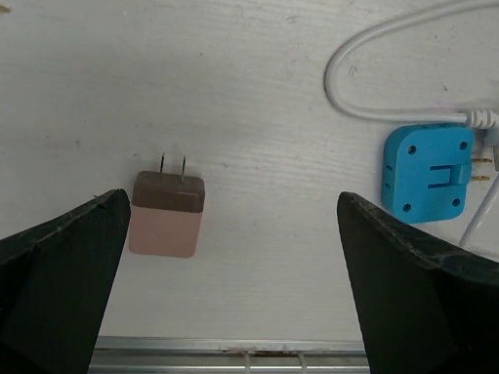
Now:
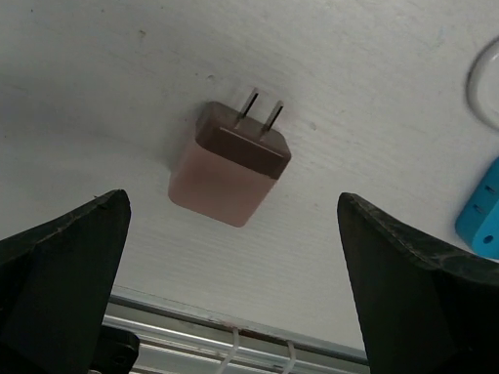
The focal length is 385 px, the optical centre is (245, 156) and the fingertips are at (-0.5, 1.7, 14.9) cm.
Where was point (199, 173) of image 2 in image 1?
[142, 225]
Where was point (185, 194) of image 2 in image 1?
[138, 244]
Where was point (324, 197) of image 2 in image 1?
[259, 216]
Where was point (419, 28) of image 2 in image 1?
[269, 71]
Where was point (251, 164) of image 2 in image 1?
[177, 207]
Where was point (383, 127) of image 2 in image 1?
[279, 148]
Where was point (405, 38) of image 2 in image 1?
[262, 81]
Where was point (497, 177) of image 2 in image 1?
[390, 155]
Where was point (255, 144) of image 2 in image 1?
[174, 192]
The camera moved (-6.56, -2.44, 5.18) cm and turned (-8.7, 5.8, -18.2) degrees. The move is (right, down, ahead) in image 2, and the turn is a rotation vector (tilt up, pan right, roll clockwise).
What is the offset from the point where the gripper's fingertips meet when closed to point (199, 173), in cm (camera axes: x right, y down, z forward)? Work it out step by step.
In image 1: (142, 225)
Lens distortion: small
Without the rotation = (142, 225) rotated by (8.7, -5.8, 18.2) degrees = (93, 126)
Shift in x = 93 − 199 = -106 px
Pixels from centre = 93 − 245 = -152 px
Depth = (focal length × move right − pixels from centre × move ahead) ÷ shift = (385 × (-6.56) − (-152) × 5.18) ÷ (-106) = (-2525.6 − (-787.36)) ÷ (-106) = -1738.24 ÷ (-106) = 16.4 cm
Right of the camera = (x − centre x) × depth ÷ focal length = (199 − 245) × 16.4 ÷ 385 = -2.0 cm
Down from the camera = (y − centre y) × depth ÷ focal length = (173 − 156) × 16.4 ÷ 385 = 0.7 cm
Offset = (right, down, depth) − fingertips = (-2.0, 0.7, 16.4) − (-0.5, 1.7, 14.9) = (-1.5, -1.0, 1.5) cm
Between the fingers? no
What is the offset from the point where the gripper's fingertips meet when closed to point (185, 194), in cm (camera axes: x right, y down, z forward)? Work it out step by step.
In image 1: (138, 244)
Lens distortion: small
Without the rotation = (138, 244) rotated by (8.7, -5.8, 18.2) degrees = (84, 143)
Shift in x = 84 − 185 = -101 px
Pixels from centre = 84 − 245 = -161 px
Depth = (focal length × move right − pixels from centre × move ahead) ÷ shift = (385 × (-6.56) − (-161) × 5.18) ÷ (-101) = (-2525.6 − (-833.98)) ÷ (-101) = -1691.62 ÷ (-101) = 16.7 cm
Right of the camera = (x − centre x) × depth ÷ focal length = (185 − 245) × 16.7 ÷ 385 = -2.6 cm
Down from the camera = (y − centre y) × depth ÷ focal length = (194 − 156) × 16.7 ÷ 385 = 1.6 cm
Offset = (right, down, depth) − fingertips = (-2.6, 1.6, 16.7) − (-0.5, 1.7, 14.9) = (-2.1, -0.1, 1.8) cm
Between the fingers? maybe
